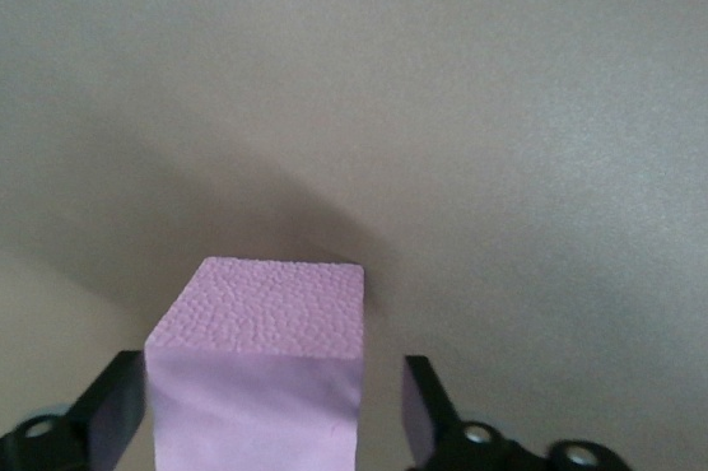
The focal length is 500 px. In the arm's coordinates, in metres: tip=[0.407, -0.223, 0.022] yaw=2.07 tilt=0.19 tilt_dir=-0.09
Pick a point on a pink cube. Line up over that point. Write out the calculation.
Pink cube: at (257, 392)
Where the gripper would land: (273, 385)
Error right in the picture ≈ 0.001 m
Error up in the picture ≈ 0.018 m
Picture right, in the arm's axes = (cos(yaw), sin(yaw)) = (cos(2.07), sin(2.07)) = (-0.479, 0.878)
Picture up, in the arm's axes = (-sin(yaw), cos(yaw)) = (-0.878, -0.479)
Move = error right × picture right + error up × picture up = 0.001 × (-0.479, 0.878) + 0.018 × (-0.878, -0.479) = (-0.016, -0.008) m
New position = tip + move = (0.407, -0.223) + (-0.016, -0.008) = (0.391, -0.231) m
Distance to move = √((-0.016)² + (-0.008)²) = 0.018 m
Lined up before moving (within 0.02 m)? 0.018 < 0.02, so yes
